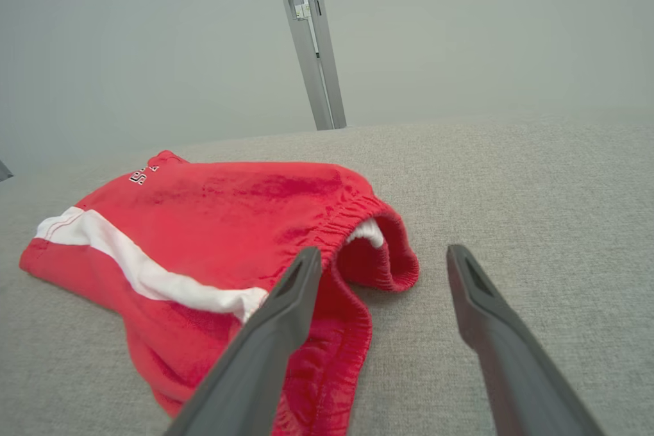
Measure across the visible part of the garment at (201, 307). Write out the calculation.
Actual size ≈ 13.9 cm
Endpoints: (160, 403), (264, 163)
Size in the image = sqrt((264 - 160)^2 + (403 - 163)^2) = 262 px
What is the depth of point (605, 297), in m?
0.175
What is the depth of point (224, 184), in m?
0.203
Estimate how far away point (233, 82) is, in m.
0.692
